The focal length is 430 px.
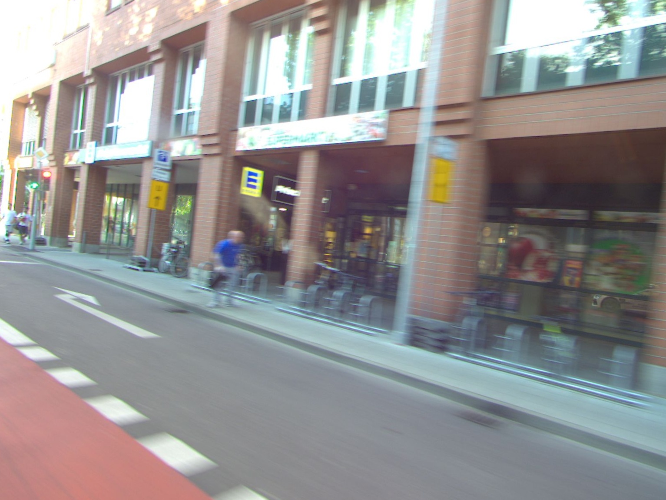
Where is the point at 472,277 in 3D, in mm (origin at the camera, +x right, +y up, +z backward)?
(2621, -490, -7877)

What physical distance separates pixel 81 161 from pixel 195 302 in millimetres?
12738

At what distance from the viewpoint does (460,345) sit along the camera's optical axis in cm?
670

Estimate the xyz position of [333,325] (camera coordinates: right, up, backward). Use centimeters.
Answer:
(3, -144, -850)

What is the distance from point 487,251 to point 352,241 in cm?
463

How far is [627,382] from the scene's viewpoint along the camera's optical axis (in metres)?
5.63

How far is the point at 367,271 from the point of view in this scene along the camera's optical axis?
17.3m

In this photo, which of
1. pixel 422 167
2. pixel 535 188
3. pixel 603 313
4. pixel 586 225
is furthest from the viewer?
pixel 603 313

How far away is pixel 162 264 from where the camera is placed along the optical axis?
14956 millimetres

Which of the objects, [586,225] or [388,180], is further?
[388,180]

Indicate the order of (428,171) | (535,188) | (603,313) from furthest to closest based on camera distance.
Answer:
(603,313) > (535,188) > (428,171)

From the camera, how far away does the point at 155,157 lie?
14048mm

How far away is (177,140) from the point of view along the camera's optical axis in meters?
14.6

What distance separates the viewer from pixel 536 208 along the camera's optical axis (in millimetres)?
10537

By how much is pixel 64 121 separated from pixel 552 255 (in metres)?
22.0

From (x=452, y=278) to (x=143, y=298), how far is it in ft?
23.0

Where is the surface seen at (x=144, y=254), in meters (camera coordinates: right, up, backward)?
(-6.44, -0.16, -15.06)

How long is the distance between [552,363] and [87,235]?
62.0 ft

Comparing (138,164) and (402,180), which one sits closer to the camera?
(402,180)

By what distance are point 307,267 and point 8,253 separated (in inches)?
521

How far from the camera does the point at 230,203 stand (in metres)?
12.7

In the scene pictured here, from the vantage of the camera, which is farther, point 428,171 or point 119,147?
point 119,147

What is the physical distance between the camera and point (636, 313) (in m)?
11.4
